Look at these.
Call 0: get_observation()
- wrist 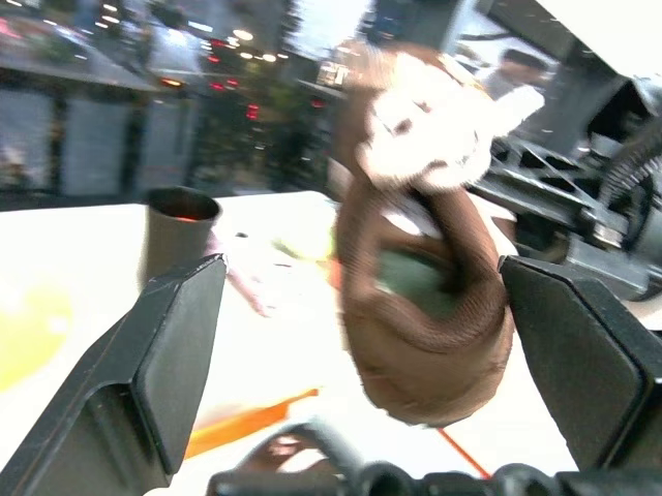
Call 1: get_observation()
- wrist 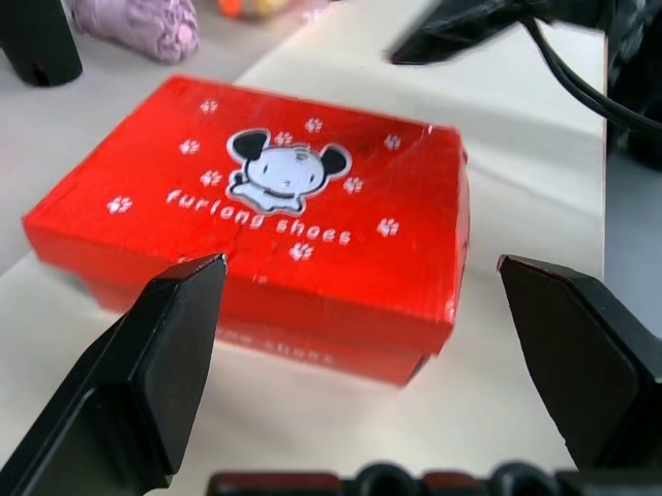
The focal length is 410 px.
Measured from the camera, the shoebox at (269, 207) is 18.9 cm away.
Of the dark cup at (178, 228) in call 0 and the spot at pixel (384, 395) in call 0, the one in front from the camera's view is the spot at pixel (384, 395) in call 0.
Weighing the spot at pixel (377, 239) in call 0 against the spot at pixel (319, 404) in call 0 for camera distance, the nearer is the spot at pixel (377, 239) in call 0.
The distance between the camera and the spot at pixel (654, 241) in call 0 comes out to 13.0 cm.
